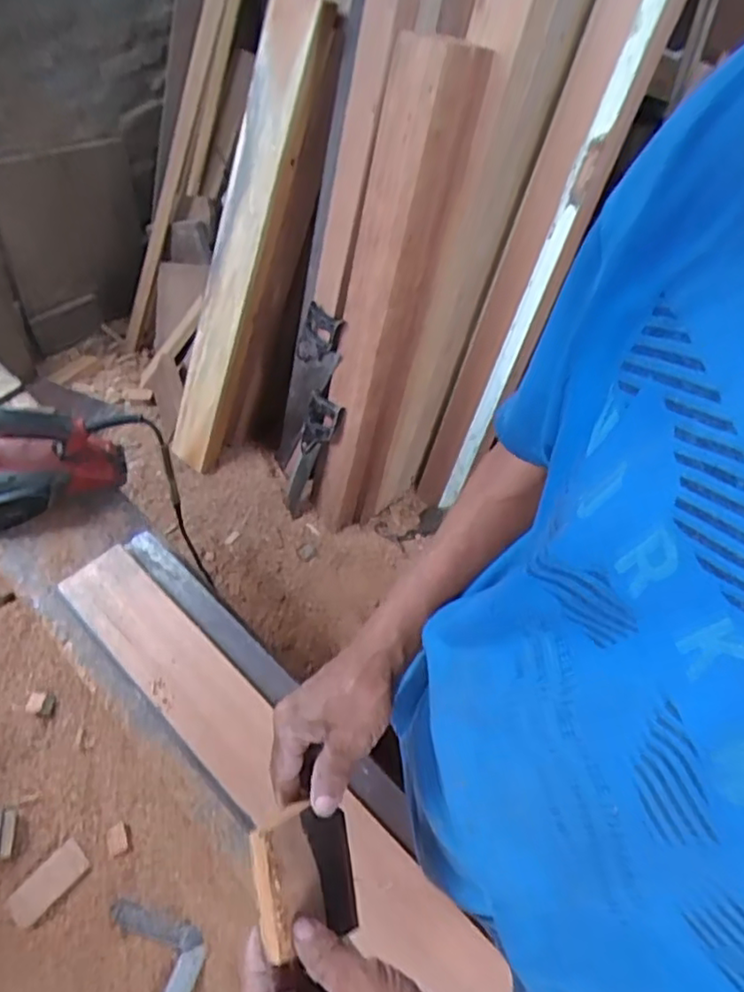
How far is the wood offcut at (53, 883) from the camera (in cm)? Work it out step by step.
Edges: (82, 850), (12, 920)
Real size ≈ 13.2 cm
Size in the image = √((82 − 12)² + (920 − 850)²) = 99 px
Focal length ≈ 650 px
Distance = focal length × real size ÷ size in the image = 650 × 13.2 ÷ 99 = 86.7 cm
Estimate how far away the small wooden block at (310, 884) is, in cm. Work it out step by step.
Edges: (278, 814), (296, 959)
Real size ≈ 10.1 cm
Size in the image = √((296 − 278)² + (959 − 814)²) = 146 px
Distance = focal length × real size ÷ size in the image = 650 × 10.1 ÷ 146 = 45.0 cm
